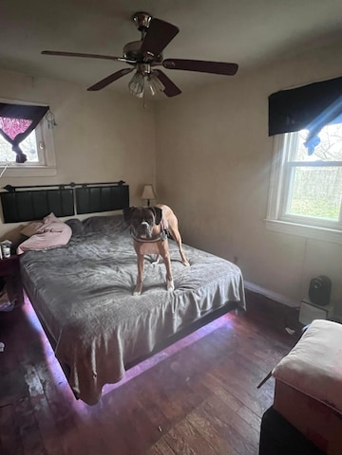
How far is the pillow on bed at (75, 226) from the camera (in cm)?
333.8
